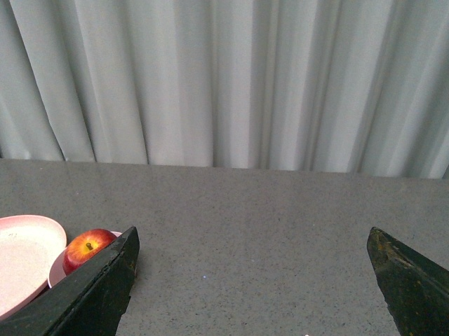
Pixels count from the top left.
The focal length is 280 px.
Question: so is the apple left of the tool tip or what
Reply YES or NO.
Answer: YES

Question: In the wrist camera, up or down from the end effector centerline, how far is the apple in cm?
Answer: down by 20.0

